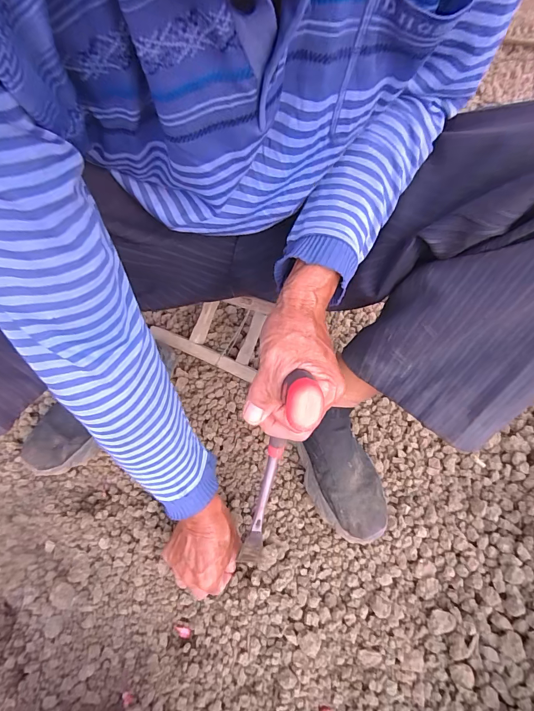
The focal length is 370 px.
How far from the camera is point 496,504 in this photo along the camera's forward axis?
1.747ft

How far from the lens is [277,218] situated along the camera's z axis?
362mm

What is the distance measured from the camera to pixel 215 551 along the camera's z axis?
0.423 m

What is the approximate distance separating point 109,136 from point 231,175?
0.086m

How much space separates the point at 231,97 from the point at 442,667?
24.32 inches

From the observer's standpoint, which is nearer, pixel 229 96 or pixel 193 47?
pixel 193 47

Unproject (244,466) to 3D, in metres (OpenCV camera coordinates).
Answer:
(-0.035, 0.178, 0.572)

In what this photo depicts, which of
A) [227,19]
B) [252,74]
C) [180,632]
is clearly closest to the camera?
[227,19]

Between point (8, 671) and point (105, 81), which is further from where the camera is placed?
point (8, 671)

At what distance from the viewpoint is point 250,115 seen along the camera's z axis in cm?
23.3

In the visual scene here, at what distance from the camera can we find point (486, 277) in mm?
313

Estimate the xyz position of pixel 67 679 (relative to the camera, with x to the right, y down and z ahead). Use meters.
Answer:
(-0.234, 0.382, 0.405)

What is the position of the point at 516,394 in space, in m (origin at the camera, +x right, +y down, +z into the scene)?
(0.226, 0.036, 0.329)

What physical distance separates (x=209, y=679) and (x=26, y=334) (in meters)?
0.445

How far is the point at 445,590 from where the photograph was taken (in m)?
0.476

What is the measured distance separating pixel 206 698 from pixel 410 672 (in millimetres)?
250

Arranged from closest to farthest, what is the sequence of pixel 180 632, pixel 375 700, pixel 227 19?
pixel 227 19, pixel 375 700, pixel 180 632

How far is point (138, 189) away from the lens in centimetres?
33.8

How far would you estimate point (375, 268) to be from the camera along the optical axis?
378mm

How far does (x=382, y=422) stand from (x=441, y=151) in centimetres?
41.5

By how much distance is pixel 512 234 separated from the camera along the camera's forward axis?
27.6 cm

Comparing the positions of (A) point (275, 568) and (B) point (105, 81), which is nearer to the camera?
(B) point (105, 81)

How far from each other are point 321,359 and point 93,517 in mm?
430
